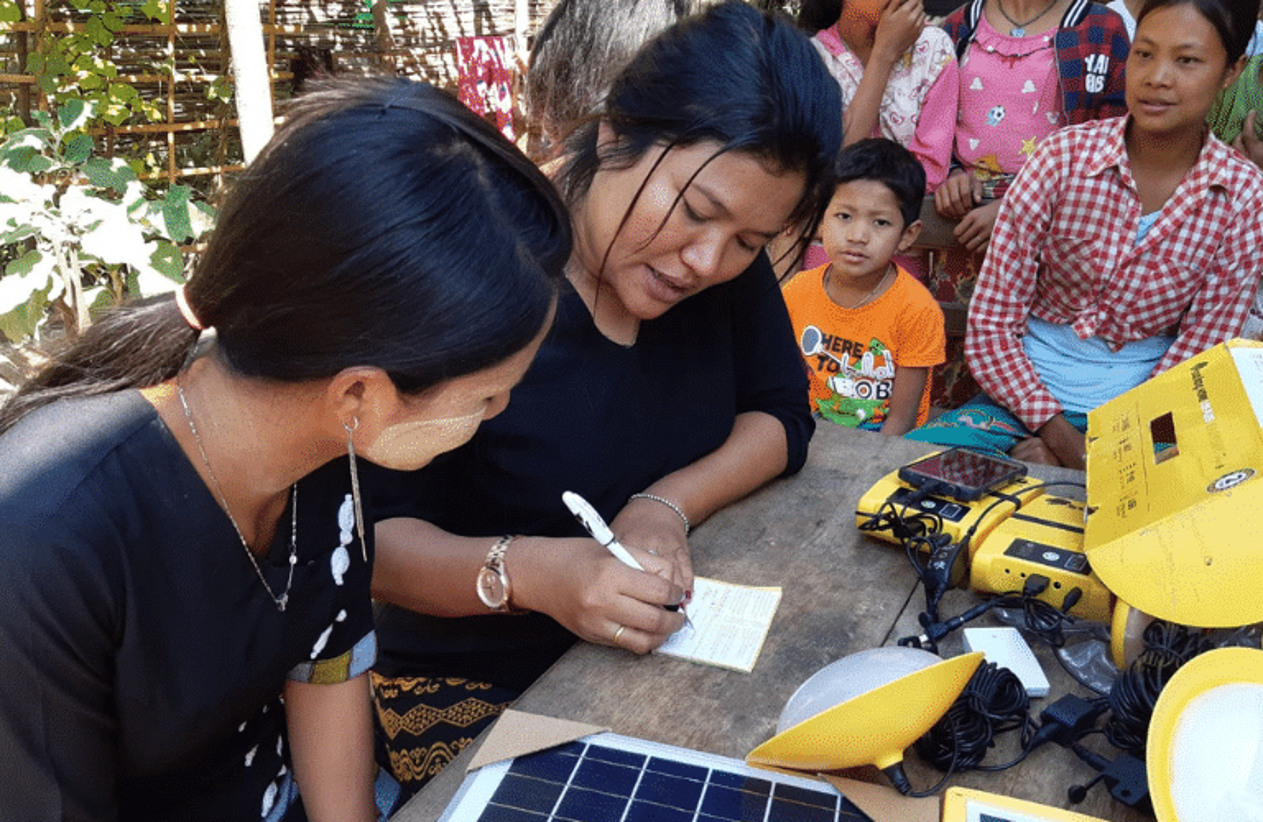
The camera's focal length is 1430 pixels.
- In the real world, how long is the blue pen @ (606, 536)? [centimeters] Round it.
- approximately 15 cm
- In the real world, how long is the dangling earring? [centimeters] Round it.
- approximately 11 cm
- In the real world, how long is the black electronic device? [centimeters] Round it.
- approximately 12 cm
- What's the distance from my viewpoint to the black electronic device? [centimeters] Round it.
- approximately 131 cm
